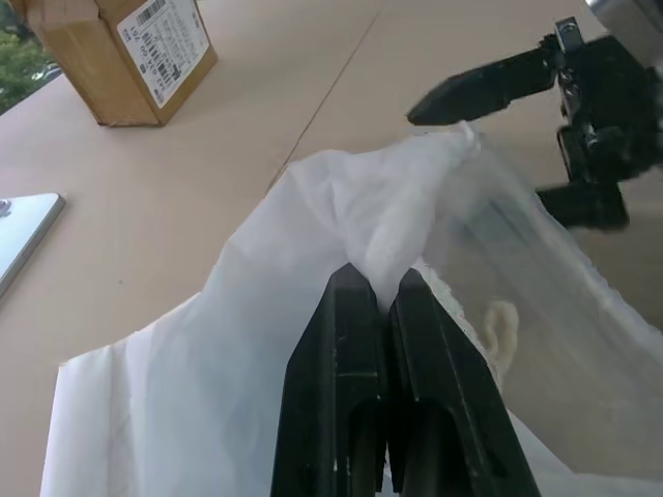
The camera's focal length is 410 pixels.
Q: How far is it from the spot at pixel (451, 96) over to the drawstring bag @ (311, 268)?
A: 12.8 centimeters
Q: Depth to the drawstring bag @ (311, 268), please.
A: 11.2 centimeters
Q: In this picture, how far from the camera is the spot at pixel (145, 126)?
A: 32.5 centimeters
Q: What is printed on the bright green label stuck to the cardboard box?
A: The label on the cardboard box is white, not green, and it has barcodes and small printed text.
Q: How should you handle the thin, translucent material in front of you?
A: Grip it gently and move it slowly so that the thin material doesn't tear or snag.
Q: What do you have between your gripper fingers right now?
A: My black fingers are pinching a thin white, partly see-through bag.
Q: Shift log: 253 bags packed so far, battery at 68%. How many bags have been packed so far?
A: 253 bags
